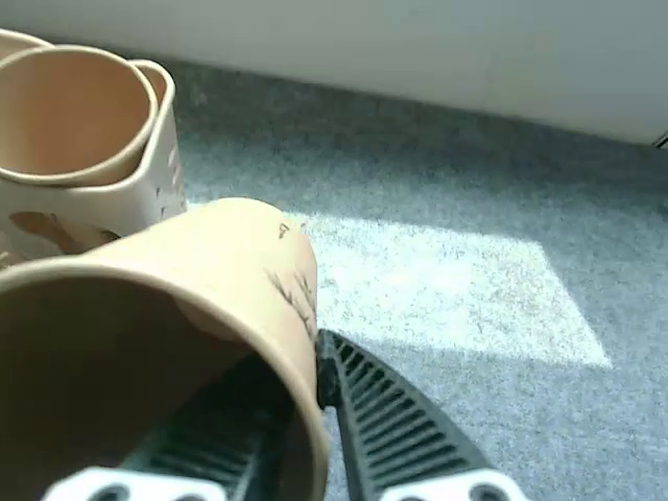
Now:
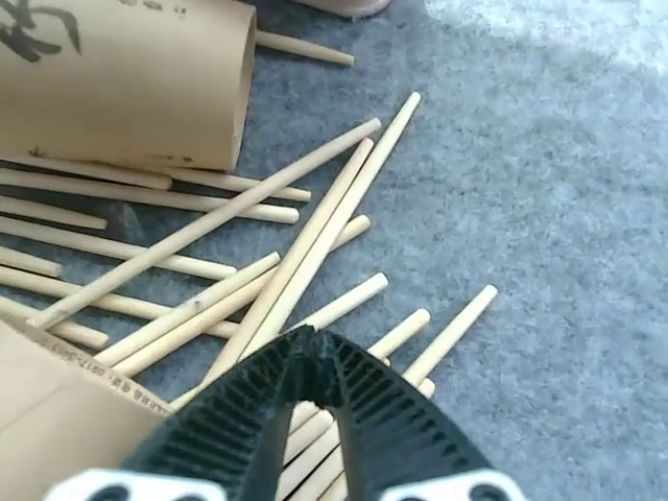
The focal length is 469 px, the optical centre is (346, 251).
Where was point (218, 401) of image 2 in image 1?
on the gripper
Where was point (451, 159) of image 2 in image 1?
hidden
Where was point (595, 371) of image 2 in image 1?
out of view
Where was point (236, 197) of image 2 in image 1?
hidden
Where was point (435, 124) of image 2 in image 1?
hidden
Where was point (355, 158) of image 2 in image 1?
hidden
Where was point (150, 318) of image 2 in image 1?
out of view
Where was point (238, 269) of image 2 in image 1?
out of view
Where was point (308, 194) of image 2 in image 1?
hidden
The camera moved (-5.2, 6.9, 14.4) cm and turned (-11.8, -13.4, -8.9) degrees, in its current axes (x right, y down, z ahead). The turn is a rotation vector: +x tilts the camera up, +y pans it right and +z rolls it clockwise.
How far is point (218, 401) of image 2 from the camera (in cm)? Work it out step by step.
Match in image 1: it moves with the camera, so can't triangulate
Depth ~ 9.4 cm
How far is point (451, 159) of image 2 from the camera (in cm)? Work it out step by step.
Match in image 1: hidden, so can't triangulate
Depth ~ 18.1 cm
